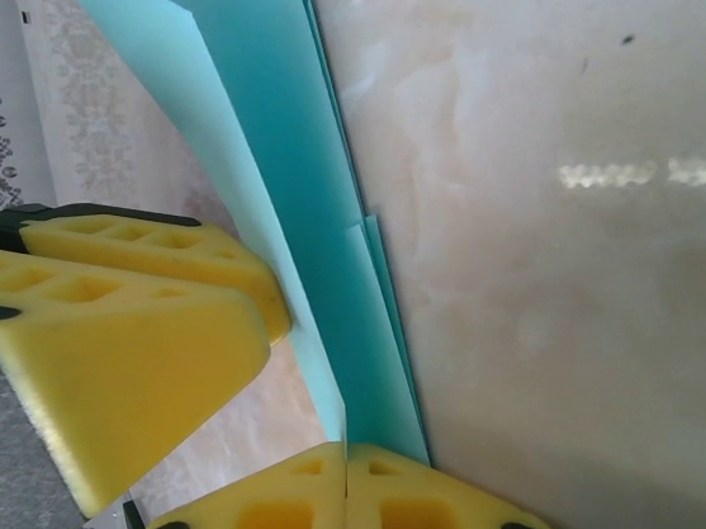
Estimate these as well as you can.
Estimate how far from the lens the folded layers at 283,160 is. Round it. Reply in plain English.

8 centimeters or so.

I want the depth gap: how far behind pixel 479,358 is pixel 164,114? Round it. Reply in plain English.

It's 10 centimeters farther away.

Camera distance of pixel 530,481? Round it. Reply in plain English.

6 centimeters from the camera.

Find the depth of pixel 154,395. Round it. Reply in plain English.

The depth is 7 centimeters.

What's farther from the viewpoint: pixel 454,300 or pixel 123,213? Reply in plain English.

It would be pixel 123,213.

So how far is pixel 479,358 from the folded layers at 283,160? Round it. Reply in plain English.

Somewhere around 4 centimeters.

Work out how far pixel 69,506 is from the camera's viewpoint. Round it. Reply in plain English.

Looks like 6 centimeters.

